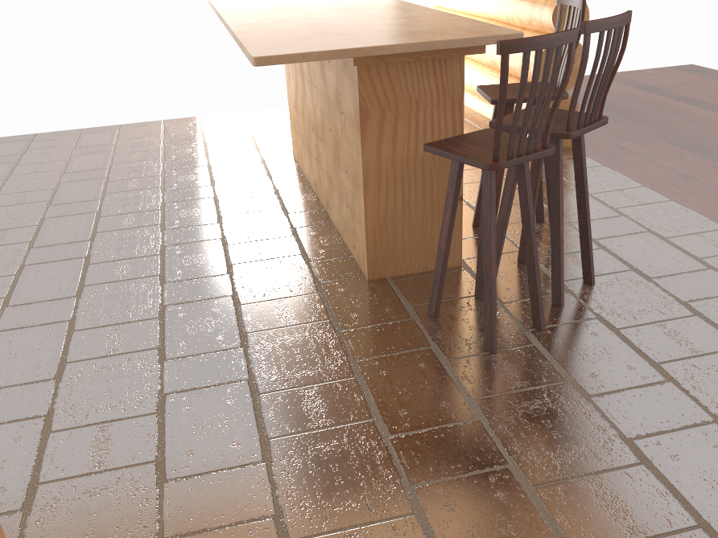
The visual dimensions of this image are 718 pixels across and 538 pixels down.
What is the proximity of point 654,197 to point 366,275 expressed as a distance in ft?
7.11

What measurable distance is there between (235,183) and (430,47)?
272cm

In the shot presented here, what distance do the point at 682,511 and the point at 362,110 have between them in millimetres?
2188

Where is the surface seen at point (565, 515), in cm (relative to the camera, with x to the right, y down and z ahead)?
(65, 78, 225)

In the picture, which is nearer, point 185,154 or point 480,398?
point 480,398

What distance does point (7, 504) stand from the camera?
7.94ft

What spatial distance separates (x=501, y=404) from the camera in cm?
279

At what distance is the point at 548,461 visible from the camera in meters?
2.48

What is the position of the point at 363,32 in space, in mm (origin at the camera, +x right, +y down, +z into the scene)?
(21, -1122, 3398)

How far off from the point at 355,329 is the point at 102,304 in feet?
4.53

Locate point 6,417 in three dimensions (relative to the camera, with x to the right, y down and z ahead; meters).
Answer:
(-1.43, 0.60, 2.88)

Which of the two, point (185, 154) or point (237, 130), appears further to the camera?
point (237, 130)

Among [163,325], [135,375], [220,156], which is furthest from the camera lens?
[220,156]

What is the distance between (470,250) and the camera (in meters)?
4.12

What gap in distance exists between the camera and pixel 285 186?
534cm

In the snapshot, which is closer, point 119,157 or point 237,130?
point 119,157

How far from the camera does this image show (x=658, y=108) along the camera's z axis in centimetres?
688

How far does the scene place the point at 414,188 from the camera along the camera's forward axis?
12.1ft

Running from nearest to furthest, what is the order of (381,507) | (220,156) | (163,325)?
(381,507), (163,325), (220,156)

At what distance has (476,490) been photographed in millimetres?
2369

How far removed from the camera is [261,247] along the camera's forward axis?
4.32 metres

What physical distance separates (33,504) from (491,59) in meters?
5.24

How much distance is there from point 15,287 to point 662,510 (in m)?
3.42
